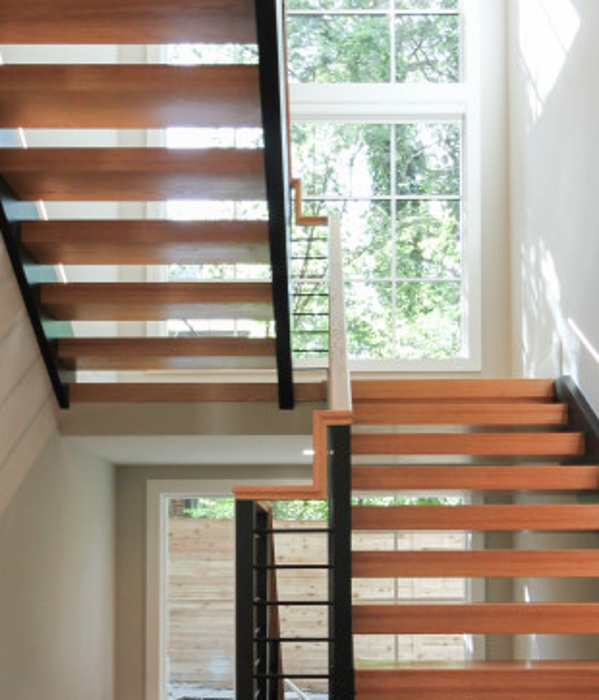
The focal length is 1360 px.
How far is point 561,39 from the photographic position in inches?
245

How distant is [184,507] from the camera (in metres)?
8.34

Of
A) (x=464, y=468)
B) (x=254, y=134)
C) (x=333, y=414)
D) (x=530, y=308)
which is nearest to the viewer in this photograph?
(x=333, y=414)

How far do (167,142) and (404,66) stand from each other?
4.90 ft

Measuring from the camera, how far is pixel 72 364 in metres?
6.35

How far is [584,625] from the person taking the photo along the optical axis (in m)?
4.14

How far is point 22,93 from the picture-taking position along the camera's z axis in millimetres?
4871

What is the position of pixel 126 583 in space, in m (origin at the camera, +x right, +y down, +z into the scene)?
(-1.04, 1.40, 8.28)

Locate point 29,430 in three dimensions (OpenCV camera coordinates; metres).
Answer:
(-1.15, 0.34, 5.83)

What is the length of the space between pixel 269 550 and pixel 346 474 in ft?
3.60

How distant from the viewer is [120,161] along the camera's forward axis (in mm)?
5140

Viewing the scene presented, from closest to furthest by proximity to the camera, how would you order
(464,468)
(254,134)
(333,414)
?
1. (333,414)
2. (464,468)
3. (254,134)

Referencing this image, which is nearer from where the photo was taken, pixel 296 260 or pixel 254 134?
pixel 296 260

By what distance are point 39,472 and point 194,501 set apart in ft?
7.77

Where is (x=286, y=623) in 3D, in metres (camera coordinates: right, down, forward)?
(-0.07, 1.63, 8.18)

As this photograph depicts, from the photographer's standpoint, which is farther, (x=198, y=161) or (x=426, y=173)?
(x=426, y=173)

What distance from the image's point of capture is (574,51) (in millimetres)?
5908

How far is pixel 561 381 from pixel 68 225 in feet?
7.37

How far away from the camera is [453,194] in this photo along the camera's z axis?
8019 mm

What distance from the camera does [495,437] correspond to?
17.5 ft

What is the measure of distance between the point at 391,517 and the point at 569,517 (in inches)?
27.0

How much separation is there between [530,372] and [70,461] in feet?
7.83
